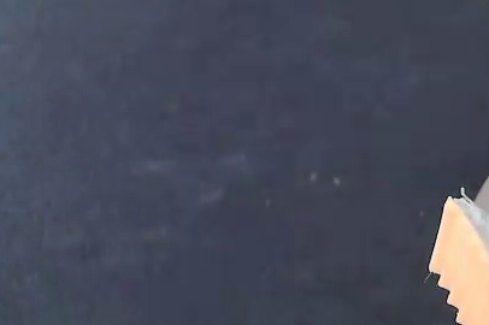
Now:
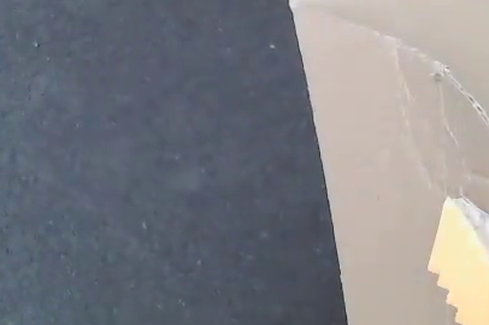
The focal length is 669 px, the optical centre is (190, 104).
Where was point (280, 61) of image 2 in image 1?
[460, 26]
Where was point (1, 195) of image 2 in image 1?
[300, 78]
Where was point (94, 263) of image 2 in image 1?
[357, 117]
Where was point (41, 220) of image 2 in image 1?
[325, 93]
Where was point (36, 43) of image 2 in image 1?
[319, 2]
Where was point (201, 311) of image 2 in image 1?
[419, 148]
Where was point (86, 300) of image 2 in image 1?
[352, 137]
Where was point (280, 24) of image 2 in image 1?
[460, 7]
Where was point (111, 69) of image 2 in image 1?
[365, 19]
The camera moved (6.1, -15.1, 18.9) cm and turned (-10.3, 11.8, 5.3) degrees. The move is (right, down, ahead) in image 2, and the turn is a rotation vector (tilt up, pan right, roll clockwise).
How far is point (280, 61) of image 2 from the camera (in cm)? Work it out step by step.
Same point in image 1: (460, 26)
Lens distortion: too large to triangulate
Depth by eye ≈ 32.8 cm
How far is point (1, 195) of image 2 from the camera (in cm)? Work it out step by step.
Same point in image 1: (300, 78)
Lens distortion: too large to triangulate
Depth by eye ≈ 29.2 cm
